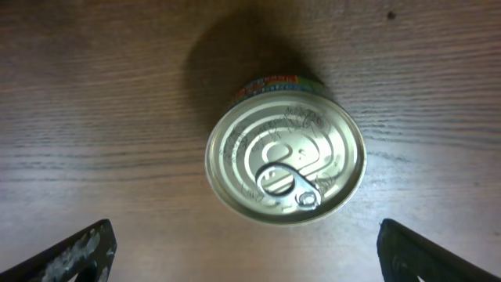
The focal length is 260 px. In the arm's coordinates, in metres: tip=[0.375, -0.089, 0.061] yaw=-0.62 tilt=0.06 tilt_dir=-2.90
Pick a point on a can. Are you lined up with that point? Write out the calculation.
Can: at (286, 157)
Spot straight below the gripper: (251, 176)
Error right in the image ~ 0.017 m
Error up in the image ~ 0.012 m
Image right, in the arm's axes = (cos(yaw), sin(yaw)) = (cos(-0.62), sin(-0.62)) = (0.814, -0.581)
Image up, in the arm's axes = (-sin(yaw), cos(yaw)) = (0.581, 0.814)
Move = error right * image right + error up * image up = 0.017 * (0.814, -0.581) + 0.012 * (0.581, 0.814) = (0.021, 0.000) m
New position = tip + move = (0.375, -0.089) + (0.021, 0.000) = (0.396, -0.089) m
Distance to move = sqrt(0.021**2 + 0.000**2) = 0.021 m
Lined up (within 0.02 m)? 0.021 >= 0.02, so no
